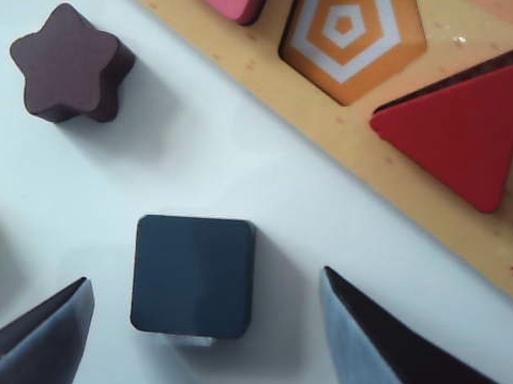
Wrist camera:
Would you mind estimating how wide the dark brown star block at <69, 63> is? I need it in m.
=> 0.035 meters
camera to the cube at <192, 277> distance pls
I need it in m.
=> 0.131 meters
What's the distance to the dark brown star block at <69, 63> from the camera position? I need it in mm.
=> 141 millimeters
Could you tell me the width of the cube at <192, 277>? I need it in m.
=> 0.033 meters
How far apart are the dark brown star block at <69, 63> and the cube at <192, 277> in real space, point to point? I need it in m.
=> 0.071 meters
